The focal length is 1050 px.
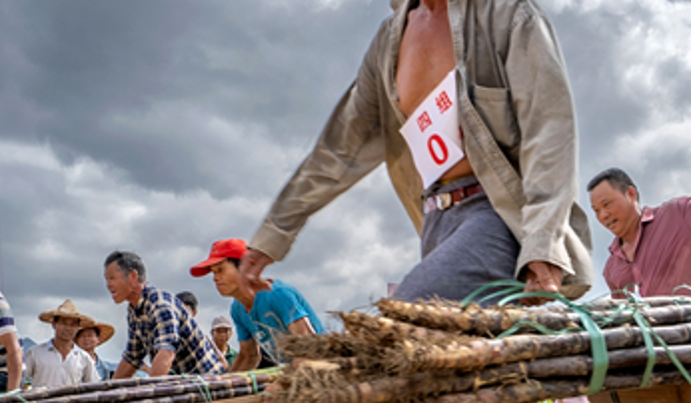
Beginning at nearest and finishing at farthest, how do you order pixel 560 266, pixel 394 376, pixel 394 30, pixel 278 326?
pixel 394 376, pixel 560 266, pixel 394 30, pixel 278 326

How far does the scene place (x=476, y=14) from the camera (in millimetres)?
3129

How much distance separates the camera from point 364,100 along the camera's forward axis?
3.59 meters

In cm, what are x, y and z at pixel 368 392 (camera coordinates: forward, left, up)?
(206, -5, -37)

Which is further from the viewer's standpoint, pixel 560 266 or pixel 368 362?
pixel 560 266

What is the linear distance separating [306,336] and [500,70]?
110cm

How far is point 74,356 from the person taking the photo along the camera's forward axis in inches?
378

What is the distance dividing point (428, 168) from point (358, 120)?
52 centimetres

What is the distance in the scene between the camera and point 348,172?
11.8ft

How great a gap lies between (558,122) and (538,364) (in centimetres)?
91

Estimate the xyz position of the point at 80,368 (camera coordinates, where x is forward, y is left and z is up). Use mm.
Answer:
(9604, 2273, -1468)

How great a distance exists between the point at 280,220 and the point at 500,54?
99 cm

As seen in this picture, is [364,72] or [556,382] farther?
[364,72]

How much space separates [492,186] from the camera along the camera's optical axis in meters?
2.97

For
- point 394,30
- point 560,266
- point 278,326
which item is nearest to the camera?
point 560,266

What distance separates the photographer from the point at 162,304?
23.3 ft

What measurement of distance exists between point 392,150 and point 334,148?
200 millimetres

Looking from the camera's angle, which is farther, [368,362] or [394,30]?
[394,30]

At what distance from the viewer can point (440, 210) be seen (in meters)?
3.16

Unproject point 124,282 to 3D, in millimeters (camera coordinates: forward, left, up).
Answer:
(7130, 1407, -534)

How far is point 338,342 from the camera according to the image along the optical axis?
2.24m

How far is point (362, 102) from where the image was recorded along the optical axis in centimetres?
360

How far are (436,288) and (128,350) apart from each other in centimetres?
473
